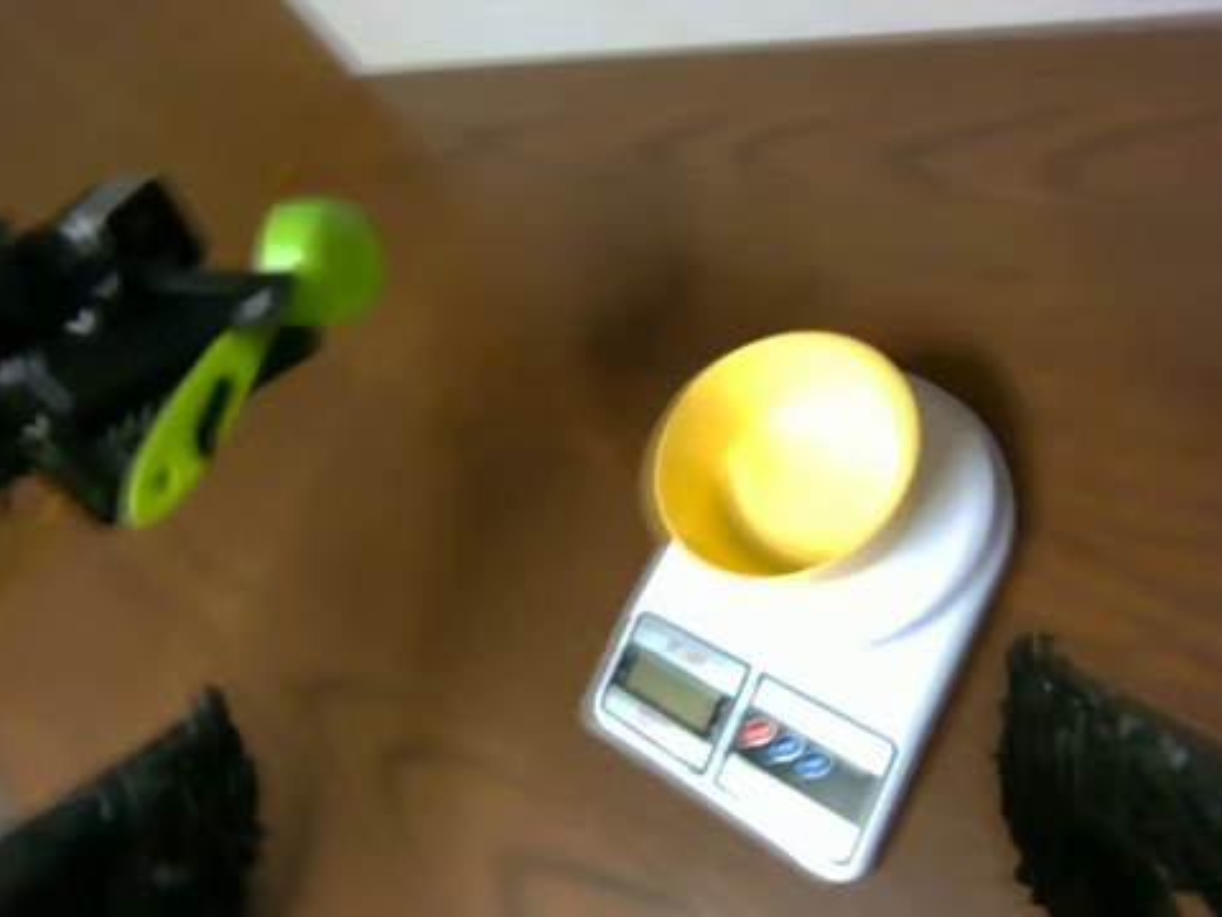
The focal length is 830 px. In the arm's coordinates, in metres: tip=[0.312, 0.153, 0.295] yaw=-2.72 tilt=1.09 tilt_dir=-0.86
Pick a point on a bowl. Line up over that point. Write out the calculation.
Bowl: at (793, 457)
Going straight down, the gripper lands: below the picture
Error right in the picture ≈ -0.033 m
Error up in the picture ≈ 0.198 m
Picture right, in the arm's axes = (cos(yaw), sin(yaw)) = (cos(-2.72), sin(-2.72)) = (-0.912, -0.409)
Picture up, in the arm's axes = (-sin(yaw), cos(yaw)) = (0.409, -0.912)
Move = error right × picture right + error up × picture up = -0.033 × (-0.912, -0.409) + 0.198 × (0.409, -0.912) = (0.111, -0.167) m
New position = tip + move = (0.312, 0.153) + (0.111, -0.167) = (0.423, -0.014) m
Length of the move = √(0.111² + (-0.167)²) = 0.201 m
Already lined up (within 0.02 m)? 0.201 ≥ 0.02, so no
